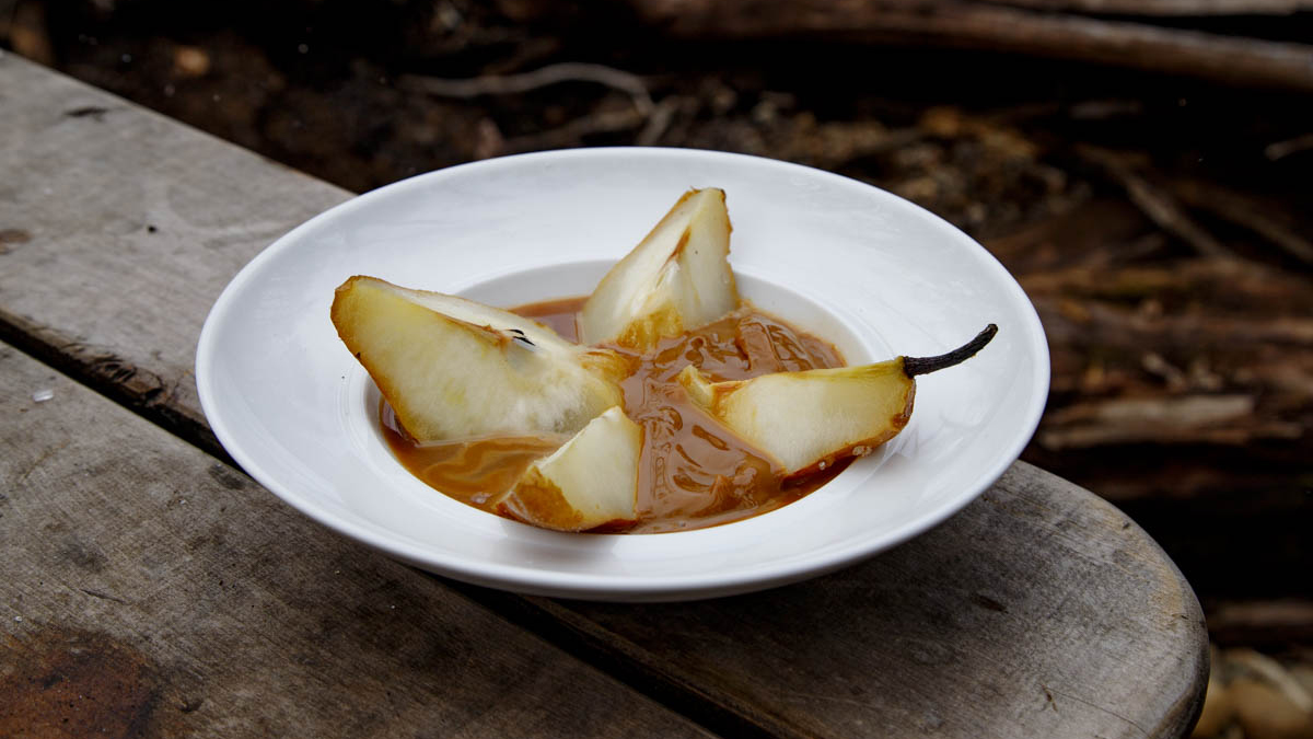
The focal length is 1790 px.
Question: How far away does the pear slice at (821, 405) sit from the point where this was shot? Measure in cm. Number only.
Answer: 53.3

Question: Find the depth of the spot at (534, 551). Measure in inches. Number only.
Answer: 19.7

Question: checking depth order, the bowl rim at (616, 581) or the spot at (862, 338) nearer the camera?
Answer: bowl rim at (616, 581)

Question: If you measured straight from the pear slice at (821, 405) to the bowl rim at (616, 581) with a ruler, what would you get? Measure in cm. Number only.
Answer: 10.4

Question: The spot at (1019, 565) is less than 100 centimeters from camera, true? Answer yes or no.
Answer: yes

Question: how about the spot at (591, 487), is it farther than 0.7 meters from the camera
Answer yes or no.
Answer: no

